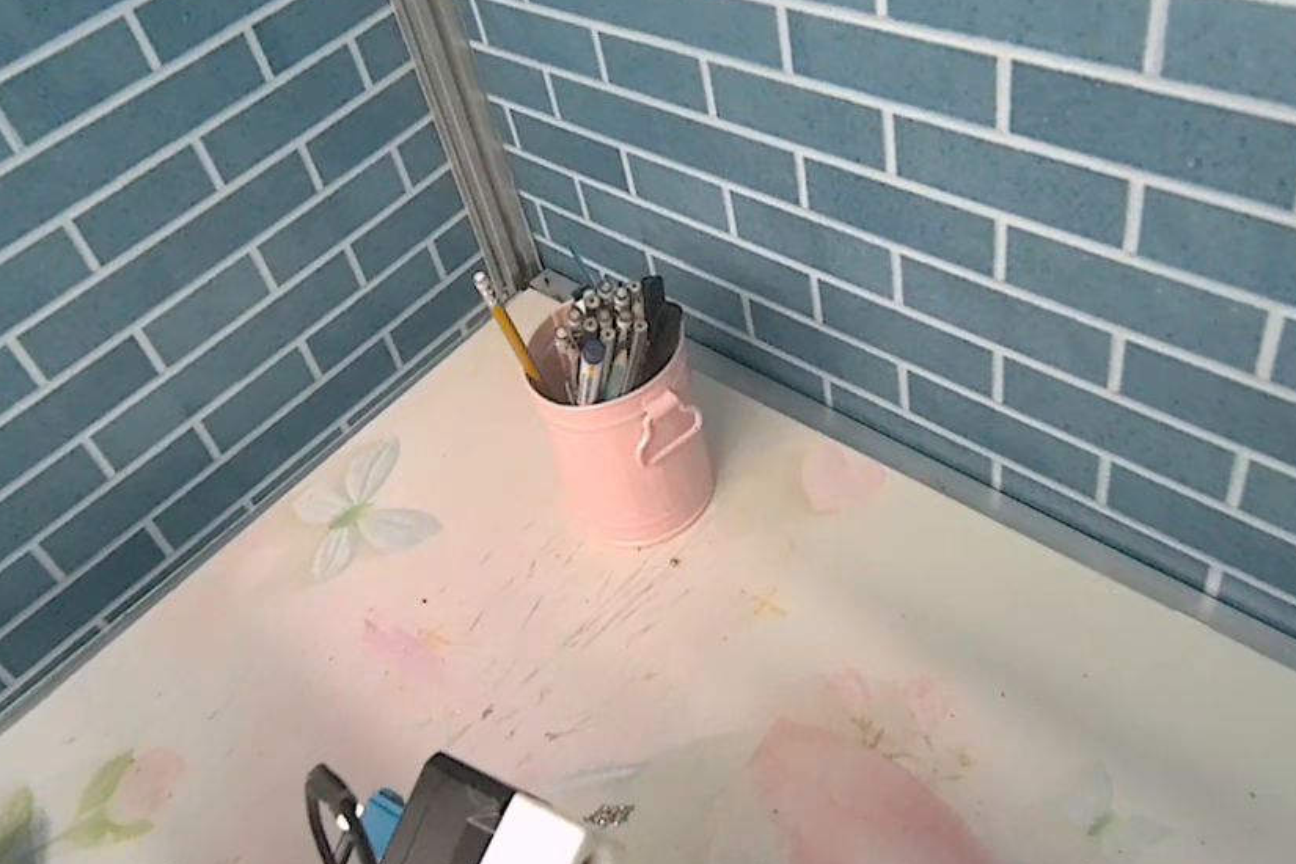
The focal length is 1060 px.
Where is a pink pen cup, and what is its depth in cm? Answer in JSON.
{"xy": [629, 451], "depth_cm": 59.1}
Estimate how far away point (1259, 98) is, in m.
0.394
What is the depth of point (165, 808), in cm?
59.3
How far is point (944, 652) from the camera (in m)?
0.562
